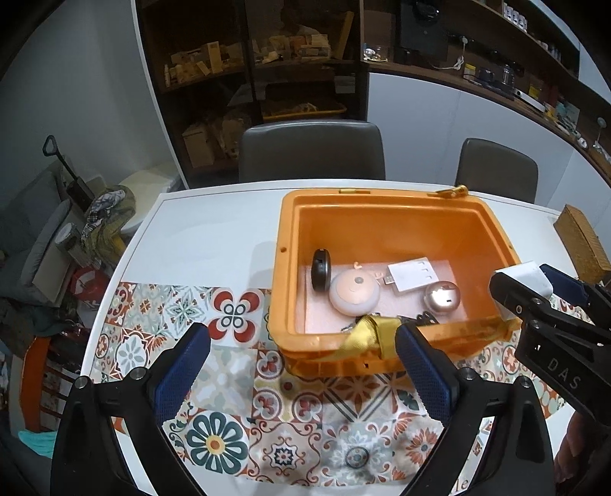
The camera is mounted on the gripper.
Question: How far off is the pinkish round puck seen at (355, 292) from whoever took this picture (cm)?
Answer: About 30.5 cm.

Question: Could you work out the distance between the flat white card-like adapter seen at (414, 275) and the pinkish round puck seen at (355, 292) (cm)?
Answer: About 10.6 cm.

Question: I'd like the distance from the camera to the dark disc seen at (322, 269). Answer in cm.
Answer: About 30.9 cm.

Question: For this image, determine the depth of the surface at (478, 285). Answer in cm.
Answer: About 27.1 cm.

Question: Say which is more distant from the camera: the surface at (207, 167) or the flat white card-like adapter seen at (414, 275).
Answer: The surface at (207, 167).

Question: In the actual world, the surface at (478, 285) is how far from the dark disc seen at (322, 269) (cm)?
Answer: About 23.5 cm.

